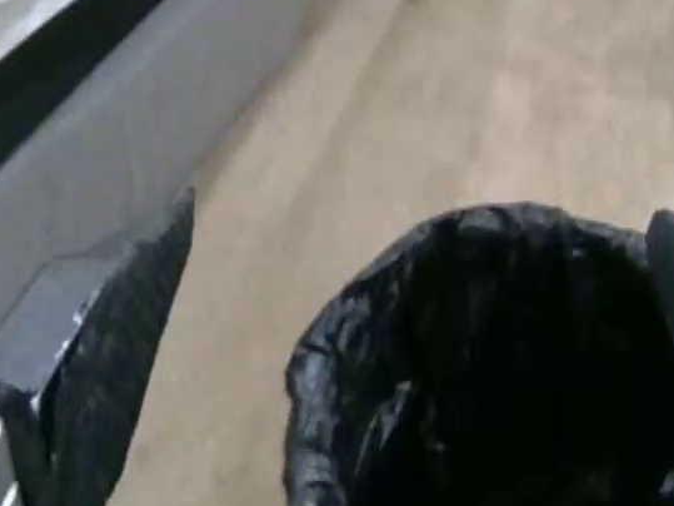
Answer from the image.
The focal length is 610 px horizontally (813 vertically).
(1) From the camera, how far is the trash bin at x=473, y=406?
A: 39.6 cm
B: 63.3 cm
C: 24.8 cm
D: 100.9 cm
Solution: A
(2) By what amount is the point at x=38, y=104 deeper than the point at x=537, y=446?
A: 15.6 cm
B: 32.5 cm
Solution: A
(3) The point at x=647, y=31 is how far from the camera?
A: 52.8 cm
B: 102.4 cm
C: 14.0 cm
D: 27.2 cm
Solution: B
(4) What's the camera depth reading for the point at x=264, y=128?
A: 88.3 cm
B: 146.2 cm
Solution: A
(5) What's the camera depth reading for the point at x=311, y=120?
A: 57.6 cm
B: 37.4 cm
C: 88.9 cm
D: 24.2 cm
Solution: C
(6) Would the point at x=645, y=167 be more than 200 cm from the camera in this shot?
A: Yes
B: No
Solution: B
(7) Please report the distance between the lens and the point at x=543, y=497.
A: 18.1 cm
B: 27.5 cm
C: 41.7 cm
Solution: C
